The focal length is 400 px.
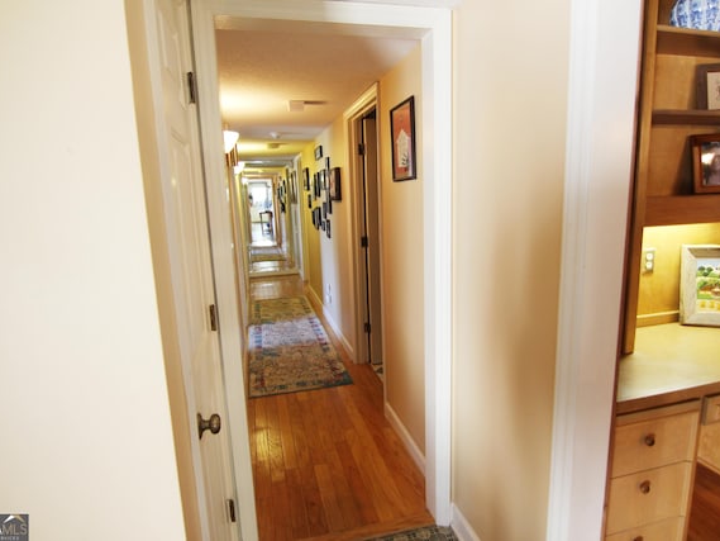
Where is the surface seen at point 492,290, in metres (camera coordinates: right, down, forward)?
(0.47, 0.07, 1.41)

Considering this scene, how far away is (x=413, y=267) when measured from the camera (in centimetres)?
209

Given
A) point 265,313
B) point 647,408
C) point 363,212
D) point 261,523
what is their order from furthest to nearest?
point 265,313
point 363,212
point 261,523
point 647,408

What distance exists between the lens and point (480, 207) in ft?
4.76

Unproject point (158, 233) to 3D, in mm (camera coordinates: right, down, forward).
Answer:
(-334, -61, 653)

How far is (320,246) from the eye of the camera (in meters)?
5.28

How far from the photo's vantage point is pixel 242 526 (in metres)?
1.58

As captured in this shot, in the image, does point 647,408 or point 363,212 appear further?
point 363,212

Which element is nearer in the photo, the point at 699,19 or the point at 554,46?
the point at 554,46

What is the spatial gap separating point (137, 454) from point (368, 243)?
9.41 ft

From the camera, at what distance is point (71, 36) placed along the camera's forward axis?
53 centimetres

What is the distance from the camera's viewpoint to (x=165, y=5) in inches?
36.0

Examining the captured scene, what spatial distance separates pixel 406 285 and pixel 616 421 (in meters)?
1.22

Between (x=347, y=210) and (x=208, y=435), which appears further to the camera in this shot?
(x=347, y=210)

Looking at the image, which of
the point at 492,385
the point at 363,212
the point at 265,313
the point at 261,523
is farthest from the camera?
the point at 265,313

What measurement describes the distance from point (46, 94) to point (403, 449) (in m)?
2.40

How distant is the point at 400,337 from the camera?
2433 mm

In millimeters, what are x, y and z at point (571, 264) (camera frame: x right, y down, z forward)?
(538, -16, 1021)

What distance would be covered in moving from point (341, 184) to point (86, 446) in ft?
10.7

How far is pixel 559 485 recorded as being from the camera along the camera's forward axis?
44.3 inches

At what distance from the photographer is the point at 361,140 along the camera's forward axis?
3211mm

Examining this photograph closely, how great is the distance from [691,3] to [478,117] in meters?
0.77

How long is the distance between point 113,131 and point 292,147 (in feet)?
17.7
